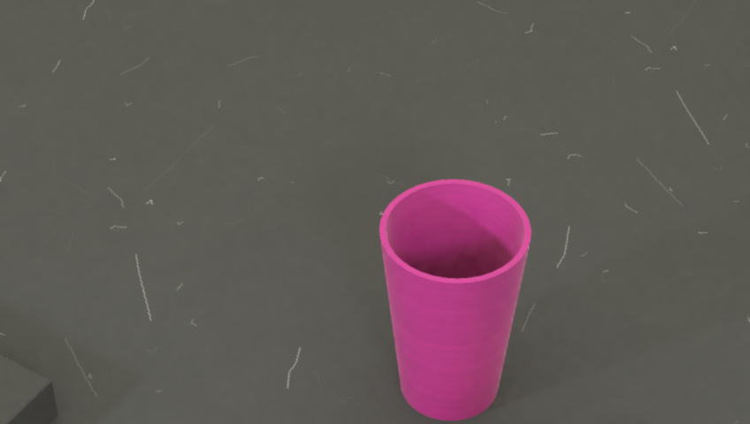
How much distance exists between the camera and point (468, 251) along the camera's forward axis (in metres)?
0.883

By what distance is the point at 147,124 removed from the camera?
1064 millimetres

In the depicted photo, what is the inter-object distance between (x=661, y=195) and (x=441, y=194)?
201 mm

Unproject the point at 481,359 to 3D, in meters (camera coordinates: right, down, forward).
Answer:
(0.052, 0.072, 0.859)

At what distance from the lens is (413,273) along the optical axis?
2.671ft

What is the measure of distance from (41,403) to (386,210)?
0.198m

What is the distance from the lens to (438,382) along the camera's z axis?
2.848 ft

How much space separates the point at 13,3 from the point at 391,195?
31.0cm

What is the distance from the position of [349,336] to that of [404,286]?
0.115 meters

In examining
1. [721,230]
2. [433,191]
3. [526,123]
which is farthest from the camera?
[526,123]

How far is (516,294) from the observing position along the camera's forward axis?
2.778 feet

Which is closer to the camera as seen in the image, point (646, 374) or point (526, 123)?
point (646, 374)

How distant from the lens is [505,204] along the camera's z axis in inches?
33.59

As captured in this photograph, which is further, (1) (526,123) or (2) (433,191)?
(1) (526,123)

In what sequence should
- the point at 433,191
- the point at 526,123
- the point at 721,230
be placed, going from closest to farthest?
the point at 433,191 < the point at 721,230 < the point at 526,123

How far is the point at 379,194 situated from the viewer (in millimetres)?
1017

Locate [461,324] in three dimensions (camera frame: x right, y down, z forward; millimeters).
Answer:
(41, 53, 833)

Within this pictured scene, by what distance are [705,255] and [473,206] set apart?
0.583ft

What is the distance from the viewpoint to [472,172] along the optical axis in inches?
40.57

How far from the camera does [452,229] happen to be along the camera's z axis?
34.52 inches

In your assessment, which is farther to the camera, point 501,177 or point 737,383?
point 501,177

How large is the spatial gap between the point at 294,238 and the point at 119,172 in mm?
118

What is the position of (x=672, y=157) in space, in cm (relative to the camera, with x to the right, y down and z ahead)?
(17.5, -3.2, 104.0)
